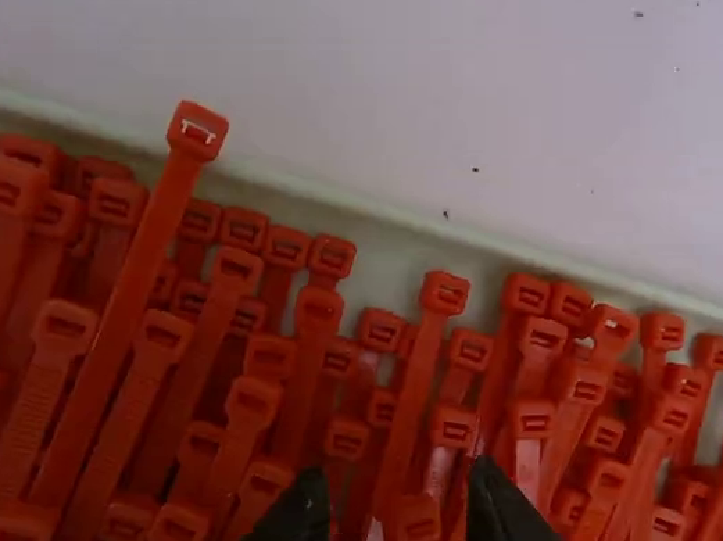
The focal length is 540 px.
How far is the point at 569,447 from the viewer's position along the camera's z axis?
0.113 meters

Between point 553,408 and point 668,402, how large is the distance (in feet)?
0.097

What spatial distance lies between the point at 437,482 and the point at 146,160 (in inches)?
3.45

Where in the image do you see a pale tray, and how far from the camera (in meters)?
(389,253), 0.120 meters

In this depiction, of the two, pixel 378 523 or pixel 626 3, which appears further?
pixel 626 3

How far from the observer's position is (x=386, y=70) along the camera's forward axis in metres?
0.126

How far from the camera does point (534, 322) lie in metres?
0.112

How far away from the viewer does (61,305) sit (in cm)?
9.5

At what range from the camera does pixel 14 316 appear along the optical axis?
0.098 metres

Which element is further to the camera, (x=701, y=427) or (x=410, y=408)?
(x=701, y=427)

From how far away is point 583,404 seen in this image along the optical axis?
0.109 meters

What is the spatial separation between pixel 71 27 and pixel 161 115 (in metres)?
0.024

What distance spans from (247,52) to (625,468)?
0.404ft

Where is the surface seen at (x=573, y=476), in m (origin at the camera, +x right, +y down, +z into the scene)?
(0.047, 0.046, 0.116)

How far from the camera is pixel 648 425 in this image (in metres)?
0.116

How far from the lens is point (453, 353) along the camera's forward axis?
4.51 inches

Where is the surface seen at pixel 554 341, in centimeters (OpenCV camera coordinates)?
(4.1, 1.5, 11.3)

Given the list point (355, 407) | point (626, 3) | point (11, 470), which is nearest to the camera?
point (11, 470)
